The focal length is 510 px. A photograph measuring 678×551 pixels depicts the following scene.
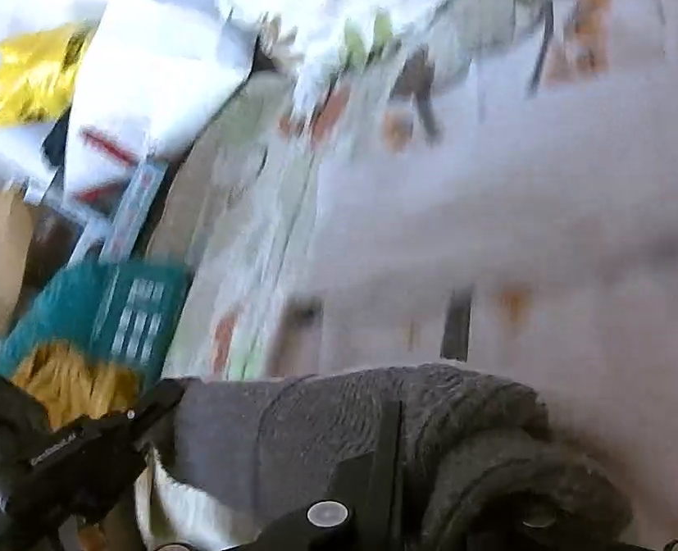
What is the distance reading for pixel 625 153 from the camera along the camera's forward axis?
0.239 m

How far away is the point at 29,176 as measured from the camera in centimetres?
108.5

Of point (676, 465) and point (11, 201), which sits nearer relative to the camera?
point (676, 465)

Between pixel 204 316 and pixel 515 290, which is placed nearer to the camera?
pixel 515 290

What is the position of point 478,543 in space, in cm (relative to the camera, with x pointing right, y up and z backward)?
(2.2, -4.4, -7.3)

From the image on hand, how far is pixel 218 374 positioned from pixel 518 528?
52.1 centimetres

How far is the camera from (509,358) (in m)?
0.249

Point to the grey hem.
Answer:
[429, 390]

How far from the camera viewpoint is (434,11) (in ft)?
1.748

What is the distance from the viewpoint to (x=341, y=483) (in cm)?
9.0

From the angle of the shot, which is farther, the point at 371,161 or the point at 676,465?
the point at 371,161

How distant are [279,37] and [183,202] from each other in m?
0.355

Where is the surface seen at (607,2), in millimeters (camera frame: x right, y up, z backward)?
(190, 206, -295)

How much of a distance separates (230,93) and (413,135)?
0.577 m

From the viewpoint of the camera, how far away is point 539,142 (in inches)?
11.83

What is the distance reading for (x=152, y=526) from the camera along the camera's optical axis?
22.60 inches

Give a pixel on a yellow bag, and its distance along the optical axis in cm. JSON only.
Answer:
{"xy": [20, 79], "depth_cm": 82.1}

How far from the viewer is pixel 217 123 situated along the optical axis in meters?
0.935

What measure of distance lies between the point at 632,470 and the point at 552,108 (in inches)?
9.23
